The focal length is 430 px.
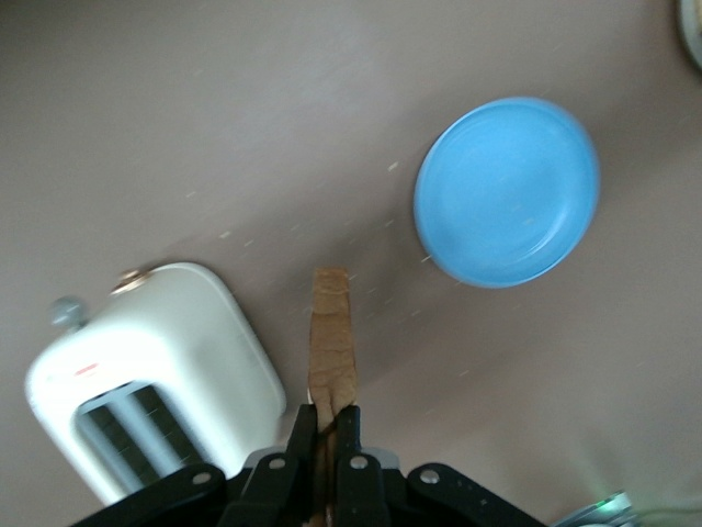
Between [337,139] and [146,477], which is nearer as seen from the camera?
[146,477]

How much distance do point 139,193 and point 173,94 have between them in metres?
0.11

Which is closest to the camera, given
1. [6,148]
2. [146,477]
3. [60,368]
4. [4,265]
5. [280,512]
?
[280,512]

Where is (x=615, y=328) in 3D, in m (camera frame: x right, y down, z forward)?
(0.333, 0.078, 0.538)

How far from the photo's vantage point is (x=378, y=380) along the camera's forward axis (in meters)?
0.53

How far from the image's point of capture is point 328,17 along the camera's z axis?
1.354 ft

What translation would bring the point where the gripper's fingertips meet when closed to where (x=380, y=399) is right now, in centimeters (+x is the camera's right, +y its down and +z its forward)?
(4.3, 10.4, 37.6)

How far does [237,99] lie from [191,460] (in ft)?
1.12

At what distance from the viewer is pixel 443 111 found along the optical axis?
44.7cm

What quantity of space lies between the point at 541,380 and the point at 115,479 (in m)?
0.49

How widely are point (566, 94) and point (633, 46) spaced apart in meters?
0.08

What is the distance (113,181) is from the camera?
43.9 centimetres

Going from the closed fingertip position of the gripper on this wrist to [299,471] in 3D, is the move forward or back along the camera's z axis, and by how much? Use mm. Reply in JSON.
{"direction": "back", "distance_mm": 47}

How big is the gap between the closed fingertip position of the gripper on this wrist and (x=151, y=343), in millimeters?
216

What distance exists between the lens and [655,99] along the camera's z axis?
1.511ft

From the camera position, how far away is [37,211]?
0.44m

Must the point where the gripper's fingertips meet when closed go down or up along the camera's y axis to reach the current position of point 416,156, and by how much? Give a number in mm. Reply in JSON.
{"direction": "up", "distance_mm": 182}

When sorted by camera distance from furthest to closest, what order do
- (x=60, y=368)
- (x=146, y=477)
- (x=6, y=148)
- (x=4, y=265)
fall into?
1. (x=4, y=265)
2. (x=6, y=148)
3. (x=146, y=477)
4. (x=60, y=368)

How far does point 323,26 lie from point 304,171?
14.1 centimetres

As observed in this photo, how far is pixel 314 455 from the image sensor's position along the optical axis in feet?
0.45

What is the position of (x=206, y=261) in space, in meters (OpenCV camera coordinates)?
(-0.164, -0.007, 0.471)

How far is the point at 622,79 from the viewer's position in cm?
45.2

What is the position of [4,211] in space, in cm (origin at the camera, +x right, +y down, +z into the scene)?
(-36.4, -5.9, 43.8)

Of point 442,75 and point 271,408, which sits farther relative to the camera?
point 271,408

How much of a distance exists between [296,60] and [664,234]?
46.8 centimetres

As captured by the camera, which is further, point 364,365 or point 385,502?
point 364,365

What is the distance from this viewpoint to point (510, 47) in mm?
434
